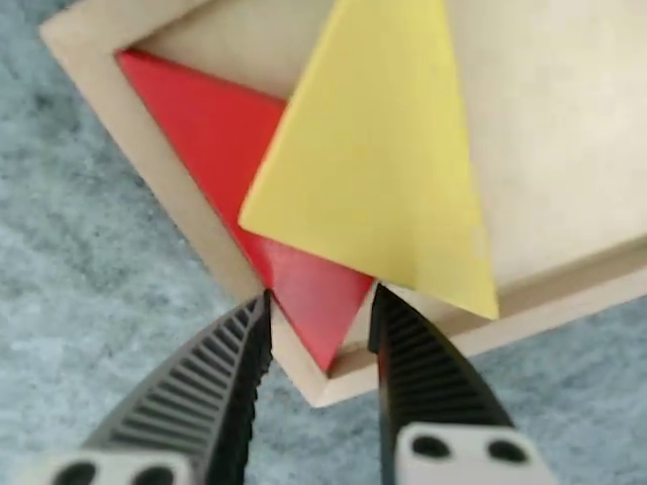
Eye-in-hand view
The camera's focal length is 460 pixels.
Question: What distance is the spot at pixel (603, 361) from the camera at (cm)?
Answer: 15.1 centimeters.

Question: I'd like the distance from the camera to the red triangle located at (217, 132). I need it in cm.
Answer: 10.0 centimeters.

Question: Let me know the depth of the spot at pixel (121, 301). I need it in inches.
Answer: 5.1 inches.

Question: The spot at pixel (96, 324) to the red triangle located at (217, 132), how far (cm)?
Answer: 7.3 centimeters.

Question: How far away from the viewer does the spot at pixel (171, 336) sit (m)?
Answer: 0.138 meters.

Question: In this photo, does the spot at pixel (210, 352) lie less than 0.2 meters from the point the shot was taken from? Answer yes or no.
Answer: Yes.

